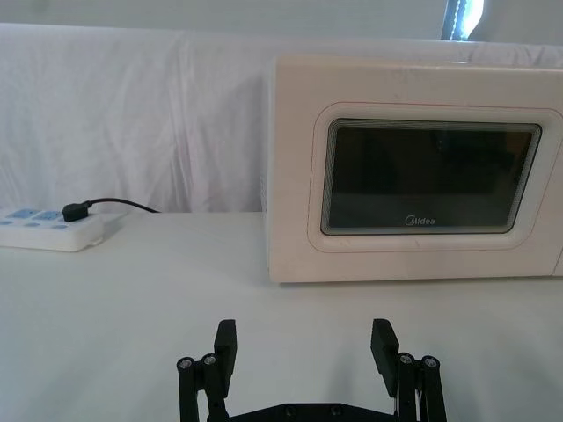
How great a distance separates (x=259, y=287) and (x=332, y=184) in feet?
0.499

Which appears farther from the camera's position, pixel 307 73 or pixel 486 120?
pixel 486 120

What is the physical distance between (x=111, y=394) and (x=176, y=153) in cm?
46.1

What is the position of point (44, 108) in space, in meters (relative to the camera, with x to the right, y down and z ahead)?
(-0.419, -0.180, 0.603)

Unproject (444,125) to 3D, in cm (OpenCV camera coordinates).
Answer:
(16.0, -8.6, 34.6)

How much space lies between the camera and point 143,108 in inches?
24.31

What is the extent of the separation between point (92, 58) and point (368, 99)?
50.2cm

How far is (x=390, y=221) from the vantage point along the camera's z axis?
15.23 inches

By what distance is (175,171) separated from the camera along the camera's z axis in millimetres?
664

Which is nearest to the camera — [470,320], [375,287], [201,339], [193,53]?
[201,339]

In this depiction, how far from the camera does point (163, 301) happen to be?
384 mm

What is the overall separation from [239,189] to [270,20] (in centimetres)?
41.8

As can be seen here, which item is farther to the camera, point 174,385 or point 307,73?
point 307,73

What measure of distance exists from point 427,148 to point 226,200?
430mm

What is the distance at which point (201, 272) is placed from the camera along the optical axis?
1.443 feet

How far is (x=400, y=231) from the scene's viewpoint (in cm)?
39.3

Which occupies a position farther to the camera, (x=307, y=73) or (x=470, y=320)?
(x=470, y=320)

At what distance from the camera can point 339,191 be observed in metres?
0.364

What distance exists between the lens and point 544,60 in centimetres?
66.1

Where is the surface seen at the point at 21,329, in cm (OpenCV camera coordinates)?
(-25.6, 11.5, 33.7)

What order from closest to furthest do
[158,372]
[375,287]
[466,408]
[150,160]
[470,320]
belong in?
1. [466,408]
2. [158,372]
3. [470,320]
4. [375,287]
5. [150,160]

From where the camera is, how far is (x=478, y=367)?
30.4 cm

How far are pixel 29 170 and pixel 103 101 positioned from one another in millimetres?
197
